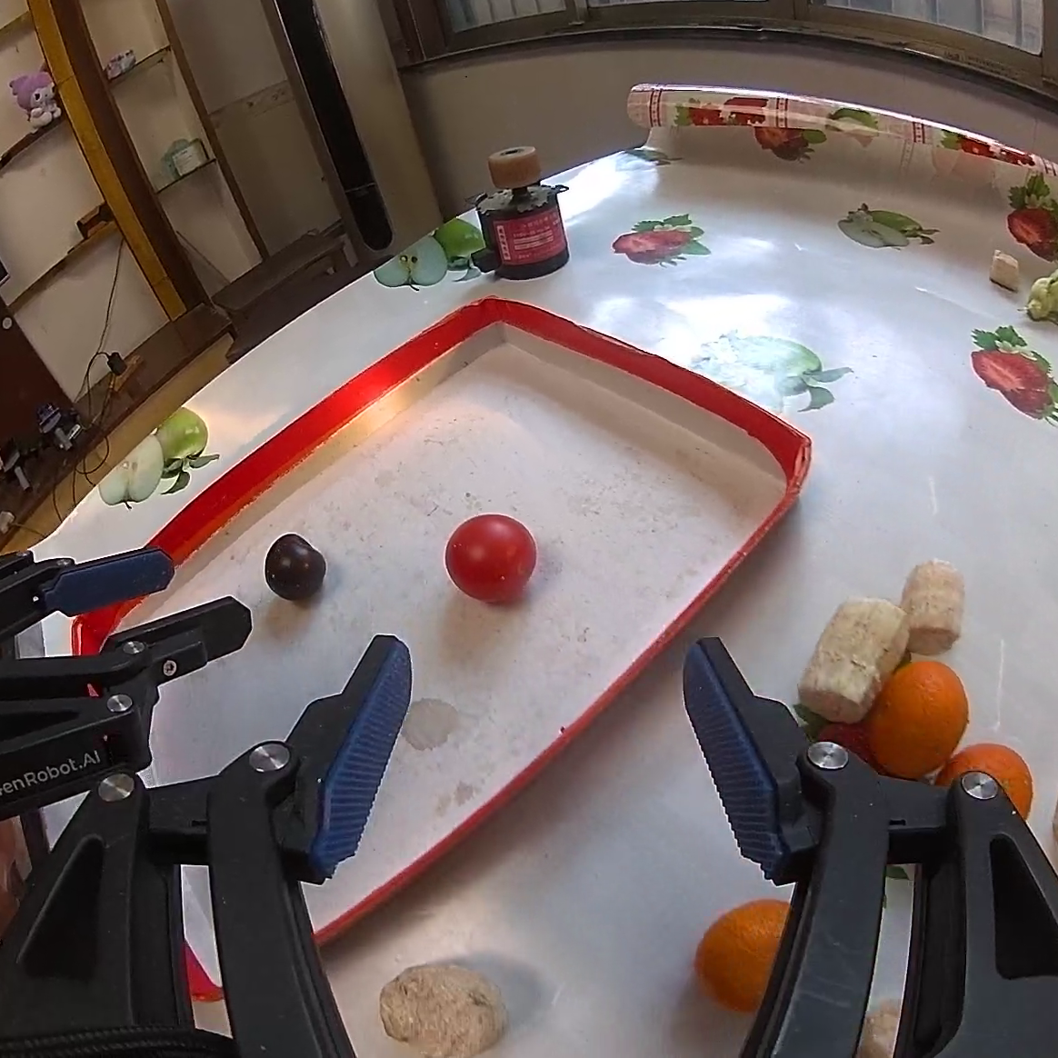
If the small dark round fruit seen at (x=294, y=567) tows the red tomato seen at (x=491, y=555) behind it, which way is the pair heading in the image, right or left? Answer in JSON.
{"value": "left"}
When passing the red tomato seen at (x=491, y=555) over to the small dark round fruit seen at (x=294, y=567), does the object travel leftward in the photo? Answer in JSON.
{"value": "yes"}
